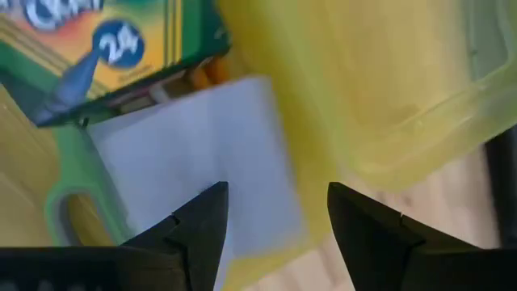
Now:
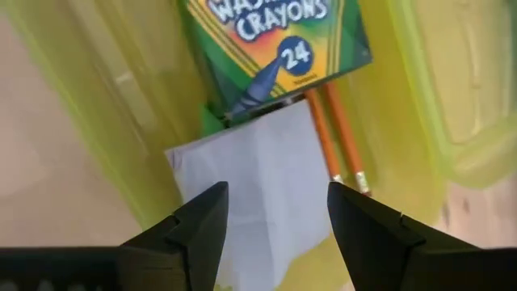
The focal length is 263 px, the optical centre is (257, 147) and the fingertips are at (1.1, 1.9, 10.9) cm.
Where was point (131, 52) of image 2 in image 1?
out of view
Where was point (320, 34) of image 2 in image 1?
[152, 13]
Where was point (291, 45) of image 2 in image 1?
[111, 31]
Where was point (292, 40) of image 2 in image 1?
[112, 25]
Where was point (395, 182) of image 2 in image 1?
[307, 183]
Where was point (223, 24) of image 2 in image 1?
[6, 10]
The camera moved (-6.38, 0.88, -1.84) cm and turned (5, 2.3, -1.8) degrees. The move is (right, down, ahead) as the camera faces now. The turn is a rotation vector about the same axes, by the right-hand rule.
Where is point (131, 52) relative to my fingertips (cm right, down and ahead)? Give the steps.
Same point in image 1: out of view, so can't triangulate
Depth by eye ≈ 12.1 cm
Right of the camera = (x - centre x) · depth / focal length = (131 - 257) · 12.1 / 263 = -5.8 cm
Down from the camera = (y - centre y) · depth / focal length = (52 - 147) · 12.1 / 263 = -4.4 cm
From the fingertips = (right, down, depth) - fingertips = (-5.8, -4.4, 12.1) - (1.1, 1.9, 10.9) = (-6.9, -6.3, 1.2) cm
If I closed now, would that point be between the fingertips? no
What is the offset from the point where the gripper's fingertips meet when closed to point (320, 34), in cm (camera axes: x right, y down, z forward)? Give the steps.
Same point in image 1: (152, 13)
Lens distortion: small
With the camera's turn undone = (152, 13) rotated by (-5, -2.3, 1.8) degrees = (148, 36)
Parallax in x = 148 - 320 = -172 px
Pixels from centre = 148 - 257 = -109 px
Depth = (focal length · move right - pixels from centre · move ahead) / parallax = (263 · (-6.38) - (-109) · (-1.84)) / (-172) = (-1677.94 - 200.56) / (-172) = -1878.5 / (-172) = 10.9 cm
Right of the camera = (x - centre x) · depth / focal length = (320 - 257) · 10.9 / 263 = 2.6 cm
Down from the camera = (y - centre y) · depth / focal length = (34 - 147) · 10.9 / 263 = -4.7 cm
From the fingertips = (right, down, depth) - fingertips = (2.6, -4.7, 10.9) - (1.1, 1.9, 10.9) = (1.5, -6.6, 0.0) cm
If I closed now, would that point be between the fingertips? no
